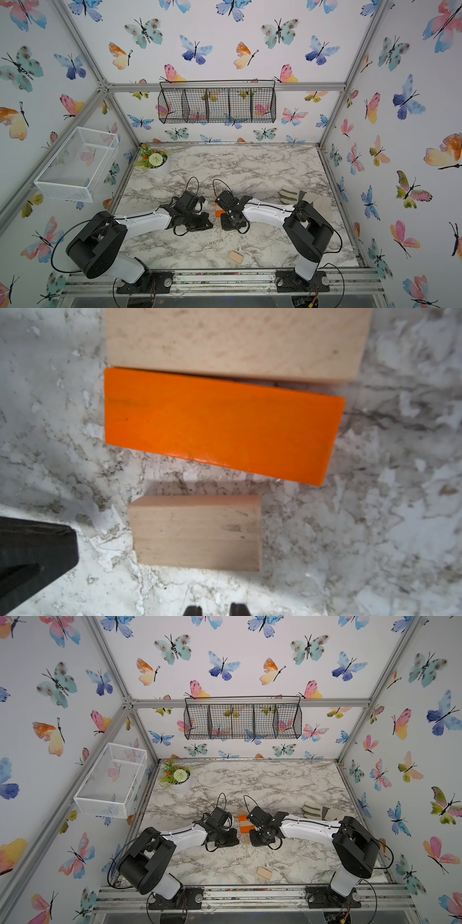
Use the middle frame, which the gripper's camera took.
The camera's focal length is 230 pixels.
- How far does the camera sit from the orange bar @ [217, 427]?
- 8.4cm
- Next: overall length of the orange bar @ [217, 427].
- 8.8cm
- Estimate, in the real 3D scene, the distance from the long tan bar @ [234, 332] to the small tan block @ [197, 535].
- 7.1cm
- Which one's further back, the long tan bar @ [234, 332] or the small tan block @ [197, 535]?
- The small tan block
